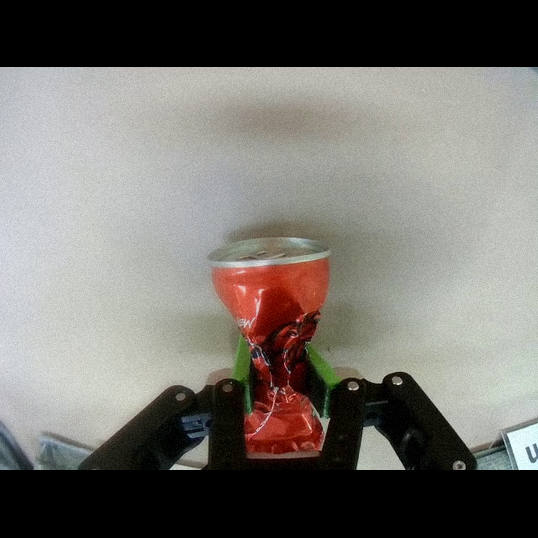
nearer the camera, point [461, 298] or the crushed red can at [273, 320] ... crushed red can at [273, 320]
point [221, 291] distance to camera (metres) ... 0.13
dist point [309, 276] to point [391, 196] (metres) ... 0.07
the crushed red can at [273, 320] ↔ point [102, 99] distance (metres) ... 0.15
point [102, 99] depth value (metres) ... 0.13
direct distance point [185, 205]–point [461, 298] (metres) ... 0.17
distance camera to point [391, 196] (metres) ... 0.15
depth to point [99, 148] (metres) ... 0.14
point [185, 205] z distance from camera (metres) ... 0.15
